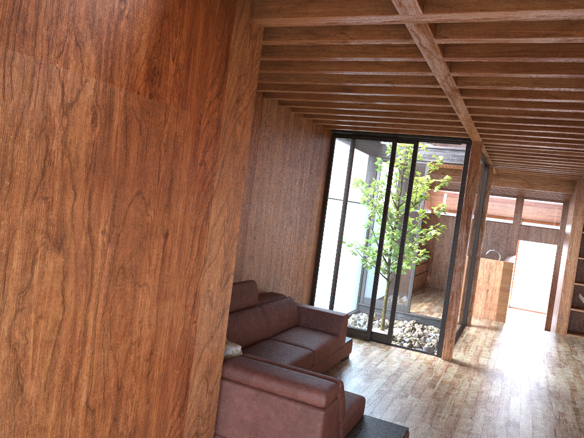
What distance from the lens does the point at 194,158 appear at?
216 cm

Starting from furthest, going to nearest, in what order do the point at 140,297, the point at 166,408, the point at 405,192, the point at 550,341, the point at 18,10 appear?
the point at 550,341 → the point at 405,192 → the point at 166,408 → the point at 140,297 → the point at 18,10

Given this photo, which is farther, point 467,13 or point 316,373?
point 316,373

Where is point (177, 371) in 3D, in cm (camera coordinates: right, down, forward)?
(-55, 67, 226)

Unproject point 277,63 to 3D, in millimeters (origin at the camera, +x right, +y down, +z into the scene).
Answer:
(-151, -1051, 3344)

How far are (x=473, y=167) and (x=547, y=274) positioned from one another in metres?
7.88

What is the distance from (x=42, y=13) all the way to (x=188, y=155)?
801 mm

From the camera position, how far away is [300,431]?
2.48 metres

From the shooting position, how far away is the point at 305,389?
8.12ft

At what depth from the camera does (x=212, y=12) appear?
214 centimetres

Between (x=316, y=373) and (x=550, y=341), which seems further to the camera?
(x=550, y=341)

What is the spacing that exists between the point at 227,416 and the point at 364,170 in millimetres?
3623

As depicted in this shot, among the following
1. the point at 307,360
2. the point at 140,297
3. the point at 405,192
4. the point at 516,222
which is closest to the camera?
the point at 140,297

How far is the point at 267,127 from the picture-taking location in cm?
444

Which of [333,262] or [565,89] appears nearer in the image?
[565,89]

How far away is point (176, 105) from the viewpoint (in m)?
2.01

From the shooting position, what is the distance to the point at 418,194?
6661 mm

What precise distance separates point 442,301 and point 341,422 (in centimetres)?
665

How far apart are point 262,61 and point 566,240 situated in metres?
6.39

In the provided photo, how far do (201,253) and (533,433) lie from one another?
9.54 ft

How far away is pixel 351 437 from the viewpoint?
2821 millimetres

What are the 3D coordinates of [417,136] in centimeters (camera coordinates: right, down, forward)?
(126, -92, 544)

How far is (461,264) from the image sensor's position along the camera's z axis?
17.2 ft
